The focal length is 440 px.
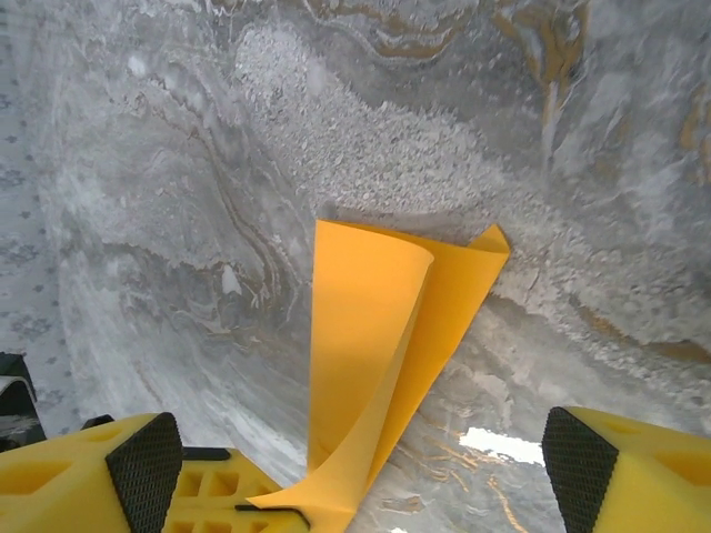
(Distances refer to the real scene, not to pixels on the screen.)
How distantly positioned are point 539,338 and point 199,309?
0.743 ft

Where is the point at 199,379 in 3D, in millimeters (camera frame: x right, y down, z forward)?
(-111, 79, 305)

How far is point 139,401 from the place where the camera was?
418 millimetres

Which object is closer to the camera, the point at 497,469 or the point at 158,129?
the point at 497,469

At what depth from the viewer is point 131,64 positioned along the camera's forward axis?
1.018 ft

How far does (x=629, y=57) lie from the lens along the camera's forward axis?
10.0 cm

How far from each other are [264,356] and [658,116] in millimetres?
201

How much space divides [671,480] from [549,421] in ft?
0.101

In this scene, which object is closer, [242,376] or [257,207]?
[257,207]

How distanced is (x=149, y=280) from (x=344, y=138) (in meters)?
0.250

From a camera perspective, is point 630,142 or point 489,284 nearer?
point 630,142

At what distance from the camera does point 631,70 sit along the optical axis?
0.100 metres

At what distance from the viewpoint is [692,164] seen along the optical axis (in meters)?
0.095

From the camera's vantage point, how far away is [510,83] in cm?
12.1

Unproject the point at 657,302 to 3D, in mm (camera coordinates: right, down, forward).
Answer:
(72, 9, 104)

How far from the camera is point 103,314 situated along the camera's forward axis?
1.522ft

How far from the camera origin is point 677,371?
0.103 meters
